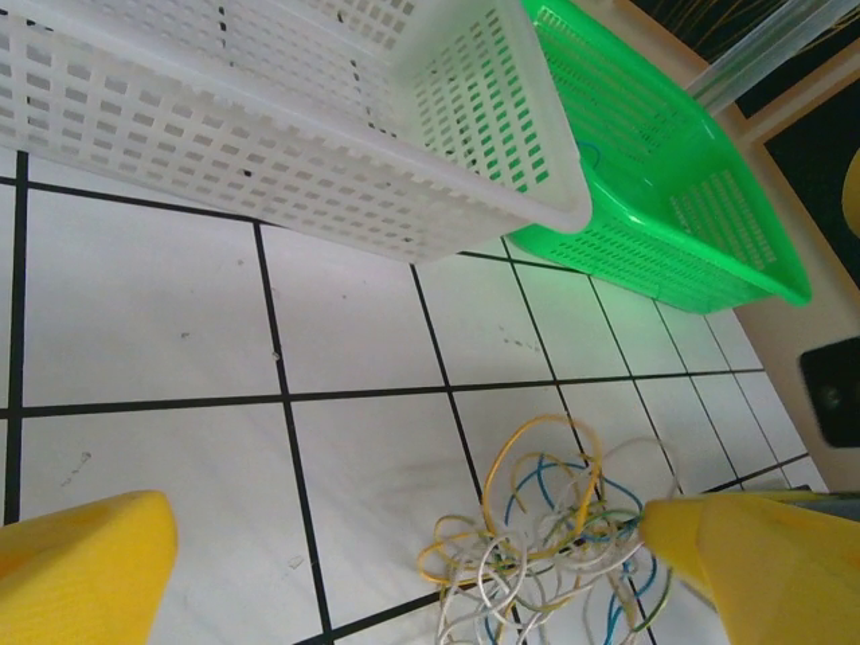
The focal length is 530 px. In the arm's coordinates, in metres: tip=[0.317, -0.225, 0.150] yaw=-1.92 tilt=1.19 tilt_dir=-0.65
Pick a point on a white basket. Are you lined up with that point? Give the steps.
White basket: pixel (297, 121)
Where the gripper would land if lowered vertically: (197, 610)
Offset right in the picture ≈ -0.031 m (measured parallel to the ground, though from here the point appears right of the landing spot)
Offset up in the picture ≈ 0.133 m
Picture right, in the arm's axes = (cos(yaw), sin(yaw)) = (cos(-1.92), sin(-1.92)) = (-0.342, -0.940)
Picture up, in the arm's axes = (-sin(yaw), cos(yaw)) = (0.940, -0.342)
Move = offset right × picture right + offset up × picture up = -0.031 × (-0.342, -0.940) + 0.133 × (0.940, -0.342) = (0.136, -0.016) m
Target = tip + move = (0.317, -0.225) + (0.136, -0.016) = (0.453, -0.241) m
Distance to move = √(0.136² + (-0.016)²) = 0.137 m
Lined up (within 0.02 m)? 0.137 ≥ 0.02, so no
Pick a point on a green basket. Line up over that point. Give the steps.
Green basket: pixel (720, 261)
Where the gripper would land if lowered vertically: (197, 610)
Offset right in the picture ≈ 0.292 m
Offset up in the picture ≈ 0.245 m
Picture right, in the arm's axes = (cos(yaw), sin(yaw)) = (cos(-1.92), sin(-1.92)) = (-0.342, -0.940)
Picture up, in the arm's axes = (-sin(yaw), cos(yaw)) = (0.940, -0.342)
Move = offset right × picture right + offset up × picture up = 0.292 × (-0.342, -0.940) + 0.245 × (0.940, -0.342) = (0.130, -0.358) m
Target = tip + move = (0.317, -0.225) + (0.130, -0.358) = (0.447, -0.583) m
Distance to move = √(0.130² + (-0.358)²) = 0.381 m
Lined up already (within 0.02 m)? 0.381 ≥ 0.02, so no
